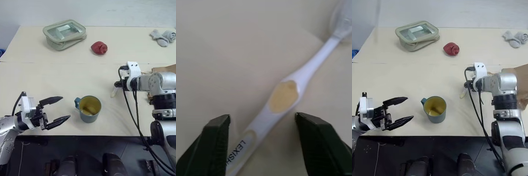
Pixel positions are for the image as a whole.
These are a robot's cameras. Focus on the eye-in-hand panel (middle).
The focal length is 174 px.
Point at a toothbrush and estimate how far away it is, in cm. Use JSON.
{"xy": [285, 93], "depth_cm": 9.9}
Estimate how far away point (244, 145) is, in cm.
9.7
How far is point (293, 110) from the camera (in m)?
0.106
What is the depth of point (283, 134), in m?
0.103
